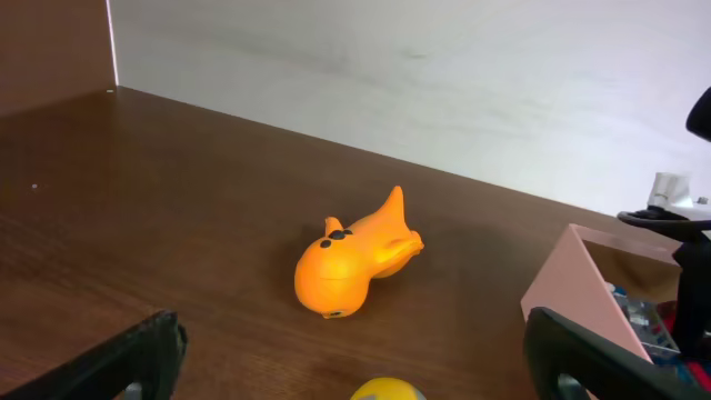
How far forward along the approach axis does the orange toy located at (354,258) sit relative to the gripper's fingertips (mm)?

169 millimeters

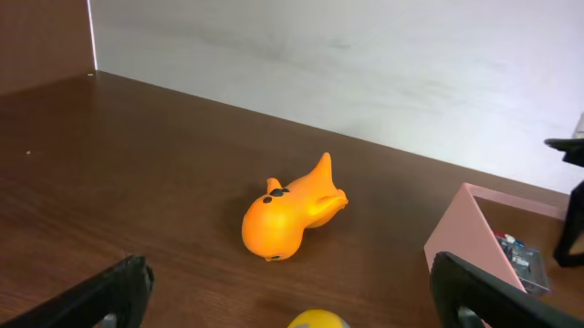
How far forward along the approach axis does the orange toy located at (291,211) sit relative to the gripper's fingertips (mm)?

170 millimeters

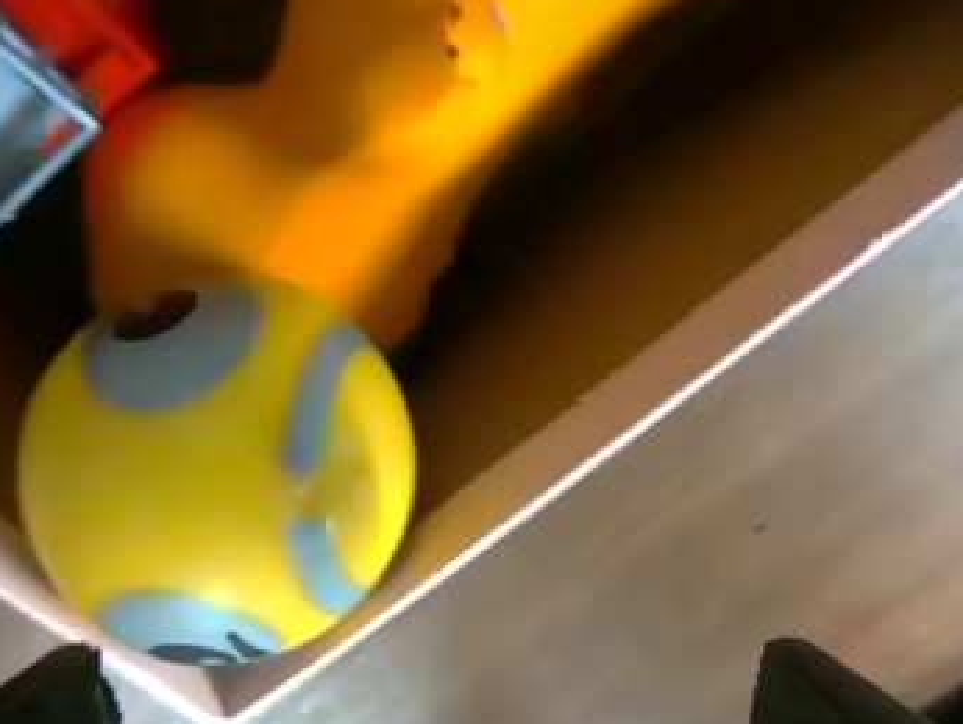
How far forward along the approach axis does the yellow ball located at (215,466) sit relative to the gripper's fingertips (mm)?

29 millimeters

